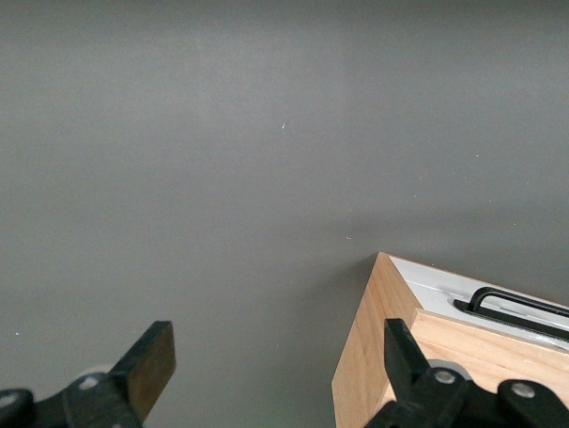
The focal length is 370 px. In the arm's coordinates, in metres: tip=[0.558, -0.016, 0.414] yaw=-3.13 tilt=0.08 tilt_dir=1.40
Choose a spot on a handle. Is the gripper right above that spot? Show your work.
Handle: pixel (498, 292)
Where the gripper would land: (300, 202)
Error right in the image: about 0.239 m
Error up in the image: about -0.089 m
Image right, in the arm's axes = (cos(yaw), sin(yaw)) = (cos(-3.13), sin(-3.13)) = (-1.000, -0.012)
Image up, in the arm's axes = (-sin(yaw), cos(yaw)) = (0.012, -1.000)
Move = error right * image right + error up * image up = 0.239 * (-1.000, -0.012) + (-0.089) * (0.012, -1.000) = (-0.240, 0.086) m
Target = tip + move = (0.558, -0.016) + (-0.240, 0.086) = (0.318, 0.070) m
Length of the move = sqrt((-0.240)^2 + 0.086^2) = 0.255 m
Lined up (within 0.02 m)? 0.255 >= 0.02, so no
